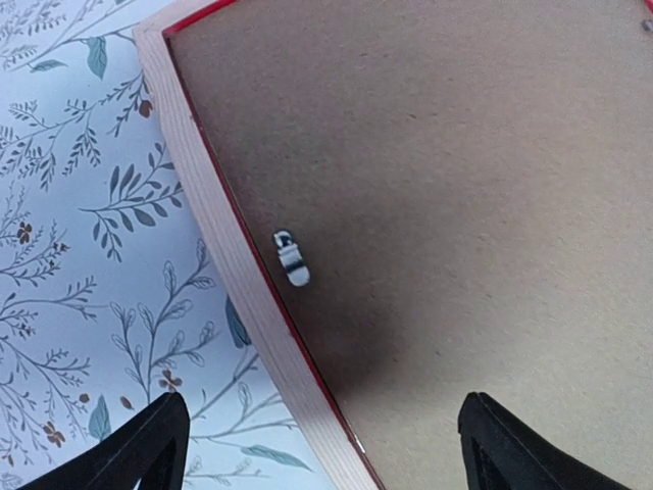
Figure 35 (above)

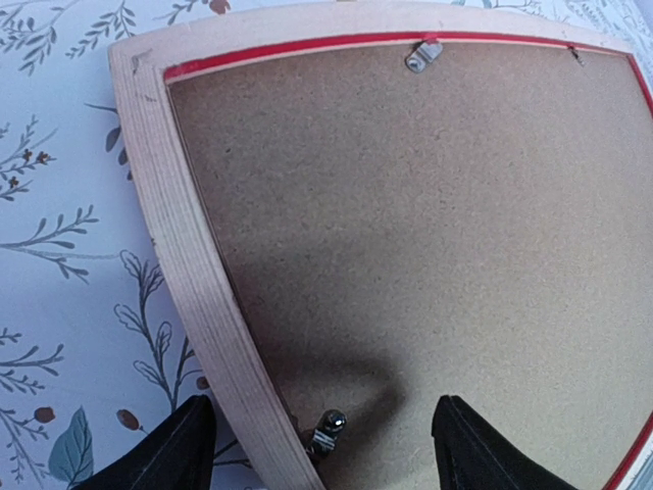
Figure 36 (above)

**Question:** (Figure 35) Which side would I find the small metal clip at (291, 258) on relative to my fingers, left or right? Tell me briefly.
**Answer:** To center on the small metal clip at (291, 258), the arm must translate left.

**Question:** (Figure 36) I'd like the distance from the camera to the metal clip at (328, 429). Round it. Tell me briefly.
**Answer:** From where the picture was taken, the metal clip at (328, 429) is about 4 inches away.

